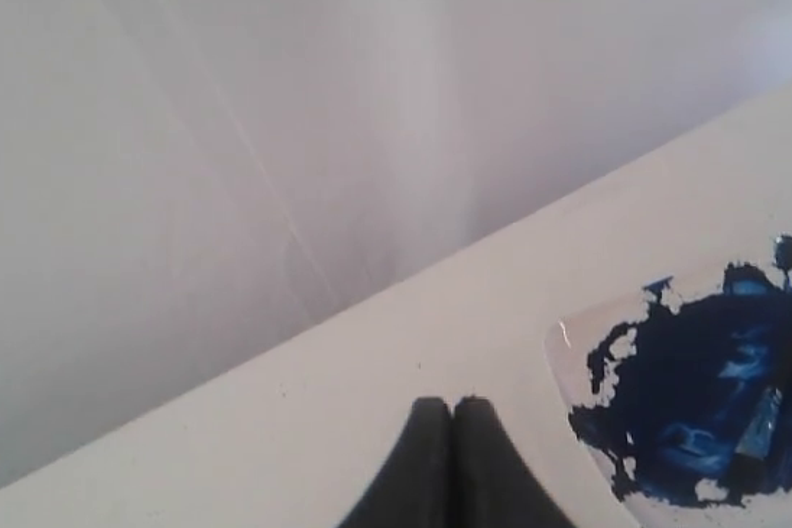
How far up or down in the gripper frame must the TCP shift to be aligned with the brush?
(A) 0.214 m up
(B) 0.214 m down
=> B
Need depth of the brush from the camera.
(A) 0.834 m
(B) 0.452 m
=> B
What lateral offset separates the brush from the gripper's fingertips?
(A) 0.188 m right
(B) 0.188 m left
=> A
